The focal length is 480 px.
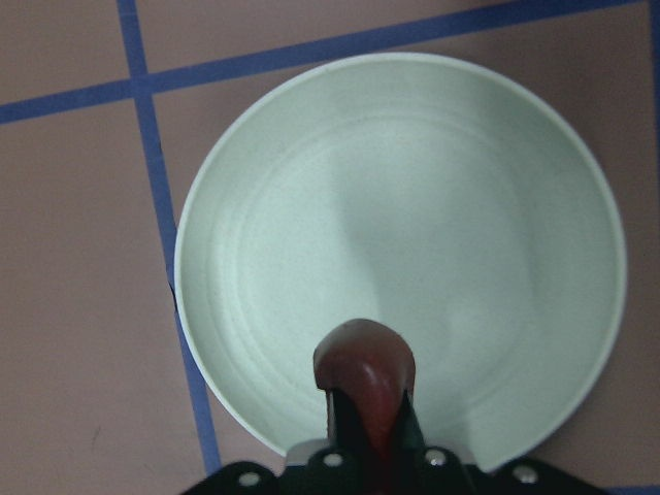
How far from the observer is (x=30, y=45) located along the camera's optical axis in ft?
0.80

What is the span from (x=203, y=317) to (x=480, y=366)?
138 mm

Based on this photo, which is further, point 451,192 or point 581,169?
point 451,192

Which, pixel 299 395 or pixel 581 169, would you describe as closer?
pixel 581 169

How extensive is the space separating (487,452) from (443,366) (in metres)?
0.04

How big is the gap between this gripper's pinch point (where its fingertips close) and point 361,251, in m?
0.09

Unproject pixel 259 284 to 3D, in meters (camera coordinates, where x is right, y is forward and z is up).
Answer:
(-0.038, 0.242, -0.019)

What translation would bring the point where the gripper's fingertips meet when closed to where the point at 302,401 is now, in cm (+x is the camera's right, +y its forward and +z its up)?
(-2.8, 8.7, -2.2)

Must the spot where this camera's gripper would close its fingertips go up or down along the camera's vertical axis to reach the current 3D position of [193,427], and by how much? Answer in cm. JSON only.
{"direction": "down", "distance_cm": 4.3}

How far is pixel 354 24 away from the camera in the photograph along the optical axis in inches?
8.69

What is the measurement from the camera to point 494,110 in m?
0.20

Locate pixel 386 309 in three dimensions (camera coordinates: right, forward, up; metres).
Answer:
(0.026, 0.237, -0.031)

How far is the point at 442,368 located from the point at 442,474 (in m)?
0.13

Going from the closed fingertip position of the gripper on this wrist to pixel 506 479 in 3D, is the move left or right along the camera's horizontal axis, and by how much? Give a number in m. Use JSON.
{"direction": "right", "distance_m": 0.026}

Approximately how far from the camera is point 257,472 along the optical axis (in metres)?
0.11

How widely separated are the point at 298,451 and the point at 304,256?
0.13 m

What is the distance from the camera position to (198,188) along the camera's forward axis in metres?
0.22

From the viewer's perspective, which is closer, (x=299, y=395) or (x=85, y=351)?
(x=299, y=395)

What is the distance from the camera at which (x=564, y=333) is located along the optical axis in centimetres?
21.8

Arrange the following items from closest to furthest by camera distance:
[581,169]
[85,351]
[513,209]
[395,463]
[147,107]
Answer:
[395,463], [581,169], [513,209], [147,107], [85,351]

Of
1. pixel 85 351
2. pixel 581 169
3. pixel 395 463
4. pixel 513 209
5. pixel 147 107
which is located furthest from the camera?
pixel 85 351

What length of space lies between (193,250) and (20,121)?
0.12 meters

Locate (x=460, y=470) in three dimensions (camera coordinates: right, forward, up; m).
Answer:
(0.029, 0.110, -0.052)

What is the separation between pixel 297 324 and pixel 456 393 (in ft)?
0.28

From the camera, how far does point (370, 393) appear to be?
0.14 metres

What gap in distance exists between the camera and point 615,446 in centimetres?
23.5

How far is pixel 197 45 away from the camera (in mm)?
233
